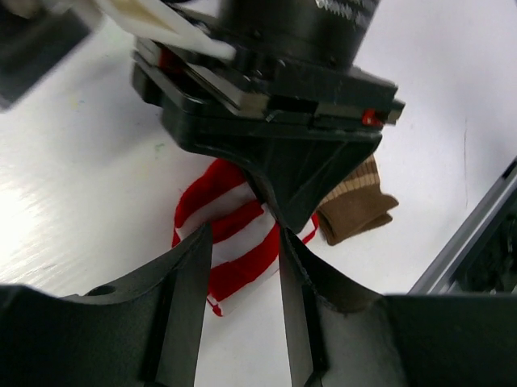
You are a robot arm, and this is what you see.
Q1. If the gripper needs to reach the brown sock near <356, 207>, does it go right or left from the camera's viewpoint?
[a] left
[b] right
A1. b

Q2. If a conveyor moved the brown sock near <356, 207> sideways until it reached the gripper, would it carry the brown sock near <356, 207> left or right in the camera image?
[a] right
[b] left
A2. b

